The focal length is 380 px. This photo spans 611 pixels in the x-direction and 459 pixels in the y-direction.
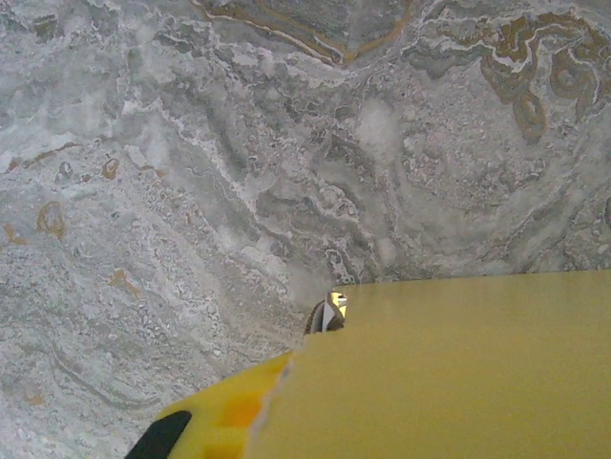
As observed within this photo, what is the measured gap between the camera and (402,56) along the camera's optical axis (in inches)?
5.71

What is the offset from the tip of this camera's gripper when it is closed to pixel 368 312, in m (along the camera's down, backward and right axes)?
(-0.012, -0.013, 0.015)

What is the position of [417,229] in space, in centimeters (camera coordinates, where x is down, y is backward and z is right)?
(0.0, -14.1, 4.0)

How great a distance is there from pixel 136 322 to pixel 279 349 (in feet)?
0.20

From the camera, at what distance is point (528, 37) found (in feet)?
0.46

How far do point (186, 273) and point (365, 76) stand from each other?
10.5 centimetres

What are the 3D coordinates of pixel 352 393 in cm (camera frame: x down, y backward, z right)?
(3.0, -6.8, 0.8)

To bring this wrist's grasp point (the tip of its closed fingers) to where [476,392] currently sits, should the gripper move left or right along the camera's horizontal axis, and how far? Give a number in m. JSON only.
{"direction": "right", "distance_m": 0.026}

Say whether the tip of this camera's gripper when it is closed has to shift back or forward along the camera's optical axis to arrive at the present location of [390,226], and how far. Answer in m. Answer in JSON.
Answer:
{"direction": "forward", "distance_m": 0.049}

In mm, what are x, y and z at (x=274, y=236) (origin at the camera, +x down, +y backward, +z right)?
(3, -147, -14)

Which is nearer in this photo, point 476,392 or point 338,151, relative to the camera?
point 476,392

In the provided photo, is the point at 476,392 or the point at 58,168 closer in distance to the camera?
the point at 476,392

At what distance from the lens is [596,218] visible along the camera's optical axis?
133 millimetres

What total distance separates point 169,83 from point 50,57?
0.06 metres

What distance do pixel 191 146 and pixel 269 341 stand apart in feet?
0.28

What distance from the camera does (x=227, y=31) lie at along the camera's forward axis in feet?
0.51

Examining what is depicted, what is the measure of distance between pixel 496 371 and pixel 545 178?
0.320 feet

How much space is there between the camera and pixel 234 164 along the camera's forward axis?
15.1 centimetres

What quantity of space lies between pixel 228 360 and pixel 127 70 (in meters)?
0.13

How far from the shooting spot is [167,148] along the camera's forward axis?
15.5 cm

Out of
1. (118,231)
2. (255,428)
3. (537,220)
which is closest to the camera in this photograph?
(255,428)

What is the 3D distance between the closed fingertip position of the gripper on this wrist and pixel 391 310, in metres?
0.03

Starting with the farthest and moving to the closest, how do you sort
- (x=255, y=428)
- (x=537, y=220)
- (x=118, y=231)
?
(x=118, y=231) > (x=537, y=220) > (x=255, y=428)

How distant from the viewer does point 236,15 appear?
0.507 ft

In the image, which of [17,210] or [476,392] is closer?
[476,392]

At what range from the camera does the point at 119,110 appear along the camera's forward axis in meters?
0.16

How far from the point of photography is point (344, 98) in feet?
0.48
